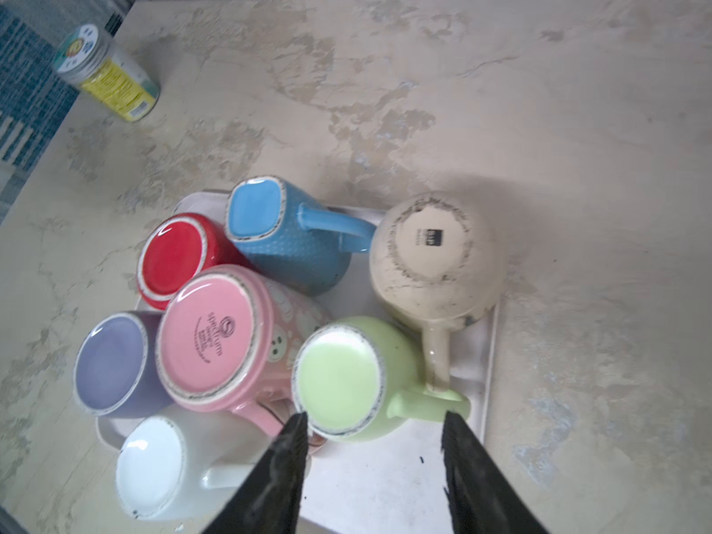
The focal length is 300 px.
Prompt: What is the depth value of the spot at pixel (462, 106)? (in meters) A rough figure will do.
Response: 0.32

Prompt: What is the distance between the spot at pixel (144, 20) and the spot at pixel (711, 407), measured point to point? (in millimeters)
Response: 888

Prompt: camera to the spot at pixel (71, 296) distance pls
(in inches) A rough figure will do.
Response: 16

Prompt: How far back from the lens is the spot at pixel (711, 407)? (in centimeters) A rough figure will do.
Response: 19

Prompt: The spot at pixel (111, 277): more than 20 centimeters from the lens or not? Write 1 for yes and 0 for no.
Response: 1

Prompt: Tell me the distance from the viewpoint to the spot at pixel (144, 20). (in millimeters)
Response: 562

